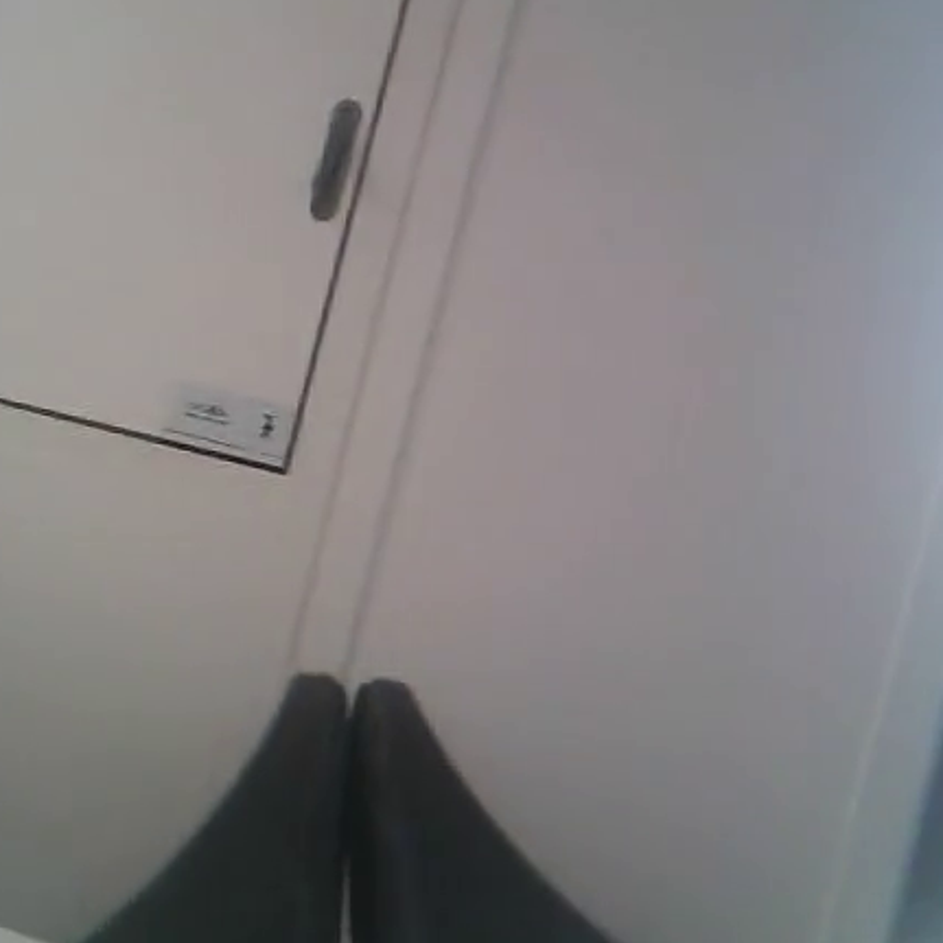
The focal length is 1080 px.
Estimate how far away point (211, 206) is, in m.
1.02
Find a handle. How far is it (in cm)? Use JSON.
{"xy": [335, 160], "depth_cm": 97.2}
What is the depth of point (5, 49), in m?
1.06
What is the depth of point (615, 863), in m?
0.91
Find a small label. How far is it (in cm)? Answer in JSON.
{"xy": [230, 418], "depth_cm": 102.3}
